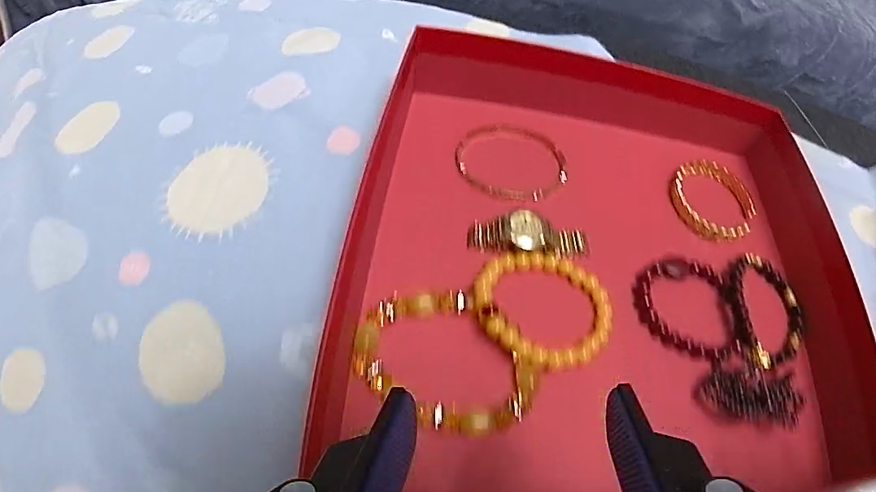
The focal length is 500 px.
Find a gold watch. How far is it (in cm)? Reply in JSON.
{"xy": [518, 231], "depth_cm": 23.5}
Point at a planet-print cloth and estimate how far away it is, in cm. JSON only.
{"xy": [98, 260], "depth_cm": 19.3}
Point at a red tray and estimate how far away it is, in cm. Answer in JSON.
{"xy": [627, 124], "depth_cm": 30.9}
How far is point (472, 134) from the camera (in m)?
0.280
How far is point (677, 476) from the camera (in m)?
0.084
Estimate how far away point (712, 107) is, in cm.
29.4
